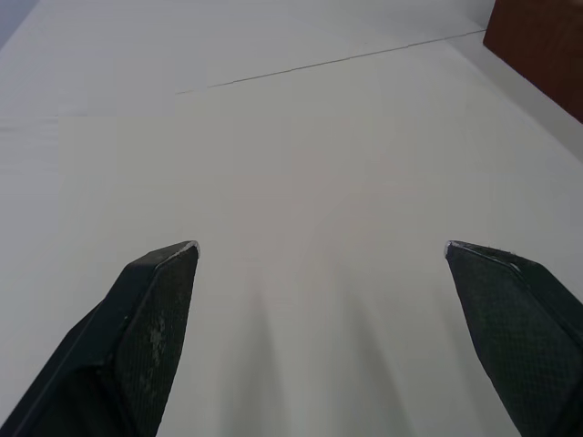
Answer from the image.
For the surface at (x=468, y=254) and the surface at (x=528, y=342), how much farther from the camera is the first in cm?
Approx. 2.3 centimeters.
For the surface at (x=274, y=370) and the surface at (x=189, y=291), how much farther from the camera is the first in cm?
Approx. 4.3 centimeters.
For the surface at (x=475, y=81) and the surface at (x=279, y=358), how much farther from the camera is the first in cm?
Approx. 11.1 centimeters.
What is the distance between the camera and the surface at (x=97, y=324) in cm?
Approx. 5.9 centimeters.
